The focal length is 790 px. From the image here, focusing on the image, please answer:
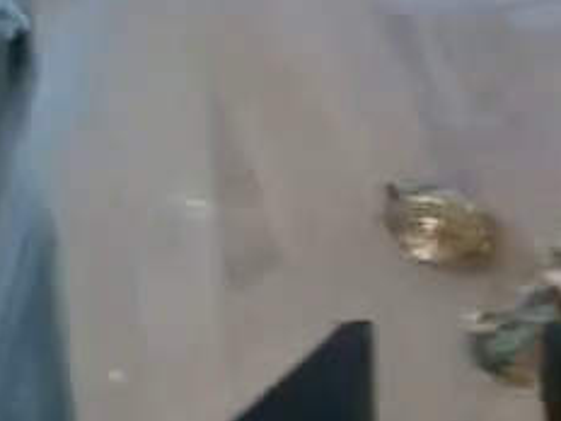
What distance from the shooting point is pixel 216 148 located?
386 mm

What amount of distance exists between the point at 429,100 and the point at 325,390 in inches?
9.89

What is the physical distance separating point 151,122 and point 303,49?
0.320 ft

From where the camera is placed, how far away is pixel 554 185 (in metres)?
0.27

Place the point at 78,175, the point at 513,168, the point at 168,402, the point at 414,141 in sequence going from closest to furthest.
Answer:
the point at 513,168
the point at 414,141
the point at 168,402
the point at 78,175

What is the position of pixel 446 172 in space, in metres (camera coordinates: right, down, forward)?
(0.066, -0.015, 0.303)

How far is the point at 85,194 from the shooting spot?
43.6cm

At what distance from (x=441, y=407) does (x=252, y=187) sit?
0.14 meters

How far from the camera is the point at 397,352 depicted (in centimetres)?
29.4

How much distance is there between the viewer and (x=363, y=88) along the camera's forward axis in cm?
34.0

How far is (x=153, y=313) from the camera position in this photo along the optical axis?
0.38m

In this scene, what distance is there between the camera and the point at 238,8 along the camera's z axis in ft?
1.33

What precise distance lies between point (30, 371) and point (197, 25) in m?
0.20

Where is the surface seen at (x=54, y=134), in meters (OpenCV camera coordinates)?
(-0.127, -0.043, 0.471)

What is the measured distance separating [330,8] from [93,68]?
0.16m

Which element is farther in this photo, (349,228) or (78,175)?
(78,175)

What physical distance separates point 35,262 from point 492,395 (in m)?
0.28

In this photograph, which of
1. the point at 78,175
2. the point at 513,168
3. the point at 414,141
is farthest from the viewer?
the point at 78,175

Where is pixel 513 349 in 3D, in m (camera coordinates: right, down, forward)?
(0.082, 0.049, 0.265)

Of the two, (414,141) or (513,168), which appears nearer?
(513,168)

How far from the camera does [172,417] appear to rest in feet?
1.16

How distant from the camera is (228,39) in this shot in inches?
15.90

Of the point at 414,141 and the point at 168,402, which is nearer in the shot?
the point at 414,141
